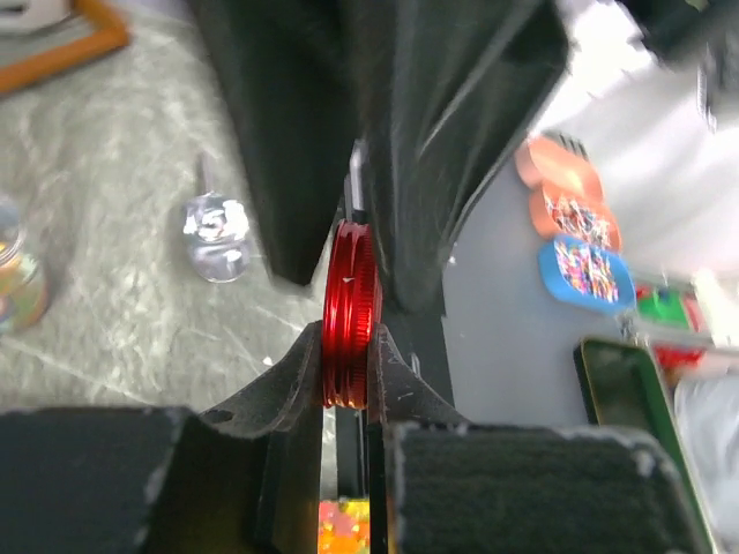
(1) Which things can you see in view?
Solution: A red ridged disc-like object, small orange and blue containers with colourful bits, a clear jar, a shiny silvery object, a dark green tray and an orange frame-like edge.
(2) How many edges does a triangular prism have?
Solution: A triangular prism has nine edges.
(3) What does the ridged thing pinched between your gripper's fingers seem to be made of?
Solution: It seems to be made of shiny metal with a red finish.
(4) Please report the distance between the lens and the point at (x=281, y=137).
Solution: 11.8 cm
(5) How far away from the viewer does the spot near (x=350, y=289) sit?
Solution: 12.7 cm
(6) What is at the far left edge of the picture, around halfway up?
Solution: It looks like a clear glass or plastic jar with colourful contents.
